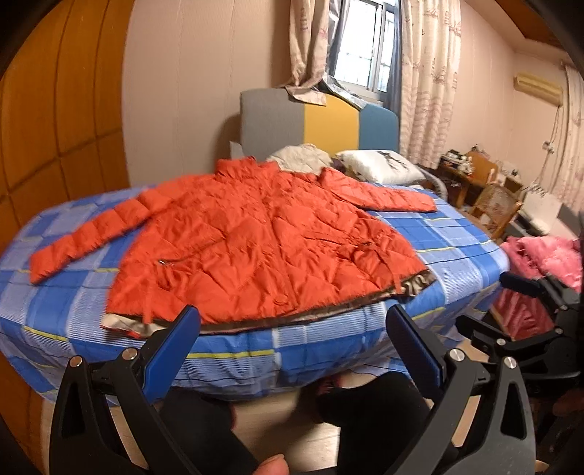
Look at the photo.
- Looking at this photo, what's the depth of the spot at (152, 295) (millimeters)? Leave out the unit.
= 247
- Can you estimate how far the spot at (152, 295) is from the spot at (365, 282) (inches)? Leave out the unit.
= 11.3
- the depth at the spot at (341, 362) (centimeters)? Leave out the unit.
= 34.1
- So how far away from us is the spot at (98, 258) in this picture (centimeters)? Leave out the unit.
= 34.0
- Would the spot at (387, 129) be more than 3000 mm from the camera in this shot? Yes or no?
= No.
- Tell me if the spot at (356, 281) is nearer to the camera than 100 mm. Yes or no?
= No.
